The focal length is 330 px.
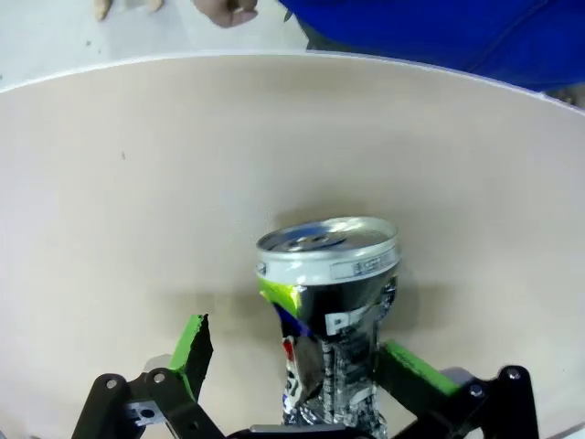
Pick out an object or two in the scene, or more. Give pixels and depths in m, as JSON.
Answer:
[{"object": "crushed dark can", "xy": [334, 302], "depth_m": 0.102}]

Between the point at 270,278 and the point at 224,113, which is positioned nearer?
the point at 270,278

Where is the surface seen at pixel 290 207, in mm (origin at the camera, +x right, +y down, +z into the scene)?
(-1, -9, 154)

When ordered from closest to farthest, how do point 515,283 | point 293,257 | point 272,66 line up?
1. point 293,257
2. point 272,66
3. point 515,283

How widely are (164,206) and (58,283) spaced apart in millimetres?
94

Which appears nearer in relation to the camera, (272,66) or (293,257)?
(293,257)

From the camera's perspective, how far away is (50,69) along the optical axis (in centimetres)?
96.7

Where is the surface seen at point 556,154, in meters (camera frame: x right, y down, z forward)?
(0.152, -0.042, 0.144)

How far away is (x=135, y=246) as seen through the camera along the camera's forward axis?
16.0cm

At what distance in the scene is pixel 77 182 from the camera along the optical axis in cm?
15.3

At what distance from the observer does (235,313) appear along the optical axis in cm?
16.7

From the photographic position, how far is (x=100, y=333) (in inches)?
6.82

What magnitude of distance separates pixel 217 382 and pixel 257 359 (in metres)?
0.032

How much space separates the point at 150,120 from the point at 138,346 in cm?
12.9

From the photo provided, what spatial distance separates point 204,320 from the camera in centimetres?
13.3

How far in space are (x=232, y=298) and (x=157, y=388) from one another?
8.0cm

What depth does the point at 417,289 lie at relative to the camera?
6.38 inches

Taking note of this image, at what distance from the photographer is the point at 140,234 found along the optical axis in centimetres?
15.9
